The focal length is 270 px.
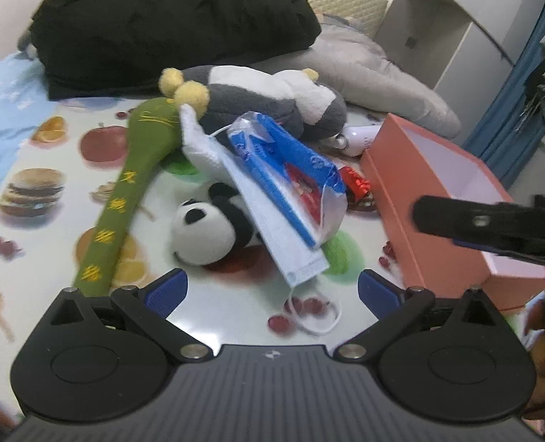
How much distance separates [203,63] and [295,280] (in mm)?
414

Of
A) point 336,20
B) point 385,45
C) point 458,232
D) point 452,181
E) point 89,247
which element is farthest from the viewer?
point 385,45

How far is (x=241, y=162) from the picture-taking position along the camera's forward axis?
0.852 ft

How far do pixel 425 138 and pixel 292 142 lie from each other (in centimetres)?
34.1

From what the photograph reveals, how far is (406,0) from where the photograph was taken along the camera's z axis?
1.316m

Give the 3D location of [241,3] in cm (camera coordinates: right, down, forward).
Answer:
(-6.3, -43.9, 40.6)

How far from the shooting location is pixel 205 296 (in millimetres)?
233

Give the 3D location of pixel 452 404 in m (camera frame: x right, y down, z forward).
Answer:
(0.037, 0.039, 0.036)

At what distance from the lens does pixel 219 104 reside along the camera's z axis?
0.299 meters

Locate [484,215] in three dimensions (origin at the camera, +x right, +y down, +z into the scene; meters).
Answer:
(0.090, -0.001, 0.088)

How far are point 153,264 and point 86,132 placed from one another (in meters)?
0.252

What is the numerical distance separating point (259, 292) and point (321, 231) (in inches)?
3.27

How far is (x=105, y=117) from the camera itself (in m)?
0.346

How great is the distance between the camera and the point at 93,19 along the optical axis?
29.7cm

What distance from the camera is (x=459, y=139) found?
6.319 ft

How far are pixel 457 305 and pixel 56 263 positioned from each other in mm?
294

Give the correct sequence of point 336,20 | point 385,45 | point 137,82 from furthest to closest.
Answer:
point 385,45 > point 336,20 > point 137,82

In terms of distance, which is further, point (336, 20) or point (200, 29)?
point (336, 20)

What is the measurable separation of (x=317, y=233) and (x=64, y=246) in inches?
10.00

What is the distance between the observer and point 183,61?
1.324 feet

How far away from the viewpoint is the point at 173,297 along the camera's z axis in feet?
0.391

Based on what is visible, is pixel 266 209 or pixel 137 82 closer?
pixel 266 209

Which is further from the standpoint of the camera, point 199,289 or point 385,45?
point 385,45
